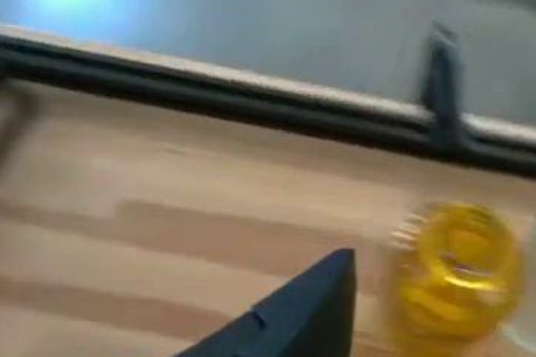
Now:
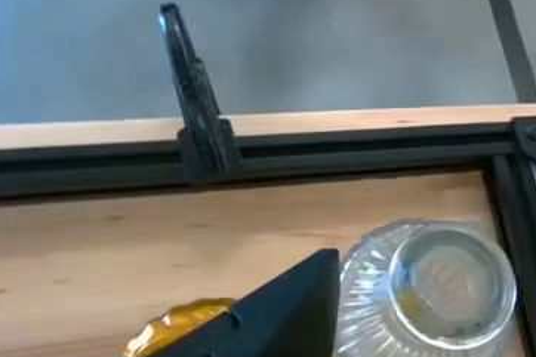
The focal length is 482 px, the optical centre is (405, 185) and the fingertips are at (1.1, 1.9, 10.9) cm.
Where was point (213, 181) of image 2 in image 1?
[443, 152]
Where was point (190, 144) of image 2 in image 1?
[437, 123]
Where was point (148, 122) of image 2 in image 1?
[403, 104]
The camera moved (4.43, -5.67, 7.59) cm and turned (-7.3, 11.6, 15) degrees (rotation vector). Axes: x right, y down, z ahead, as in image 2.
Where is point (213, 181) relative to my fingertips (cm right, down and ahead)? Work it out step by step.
Same point in image 1: (443, 152)
Lens distortion: small
With the camera's turn undone = (443, 152) rotated by (7.3, -11.6, -15) degrees = (328, 93)
Shift in x = 328 - 213 = 115 px
Pixels from centre = 328 - 405 = -77 px
Depth = (focal length * move right - pixels from centre * move ahead) / shift = (482 * 4.43 - (-77) * 7.59) / 115 = (2135.26 - (-584.43)) / 115 = 2719.69 / 115 = 23.6 cm
Right of the camera = (x - centre x) * depth / focal length = (213 - 405) * 23.6 / 482 = -9.4 cm
Down from the camera = (y - centre y) * depth / focal length = (181 - 185) * 23.6 / 482 = -0.2 cm
Offset = (right, down, depth) - fingertips = (-9.4, -0.2, 23.6) - (1.1, 1.9, 10.9) = (-10.5, -2.1, 12.7) cm
Between the fingers? no
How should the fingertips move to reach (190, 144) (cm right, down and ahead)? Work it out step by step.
Same point in image 1: (437, 123)
Lens distortion: small
With the camera's turn undone = (437, 123) rotated by (7.3, -11.6, -15) degrees = (313, 65)
Shift in x = 313 - 190 = 123 px
Pixels from centre = 313 - 405 = -92 px
Depth = (focal length * move right - pixels from centre * move ahead) / shift = (482 * 4.43 - (-92) * 7.59) / 123 = (2135.26 - (-698.28)) / 123 = 2833.54 / 123 = 23.0 cm
Right of the camera = (x - centre x) * depth / focal length = (190 - 405) * 23.0 / 482 = -10.3 cm
Down from the camera = (y - centre y) * depth / focal length = (144 - 185) * 23.0 / 482 = -2.0 cm
Offset = (right, down, depth) - fingertips = (-10.3, -2.0, 23.0) - (1.1, 1.9, 10.9) = (-11.4, -3.9, 12.1) cm
Between the fingers? no
